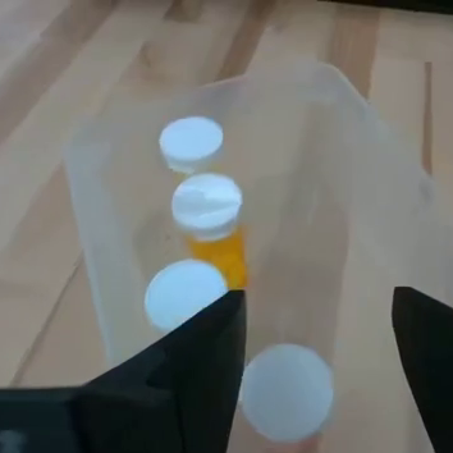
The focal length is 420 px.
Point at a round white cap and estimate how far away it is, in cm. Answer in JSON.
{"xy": [207, 200], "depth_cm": 15.1}
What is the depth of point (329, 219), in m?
0.227
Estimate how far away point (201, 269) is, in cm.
13.6
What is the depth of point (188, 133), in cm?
17.2
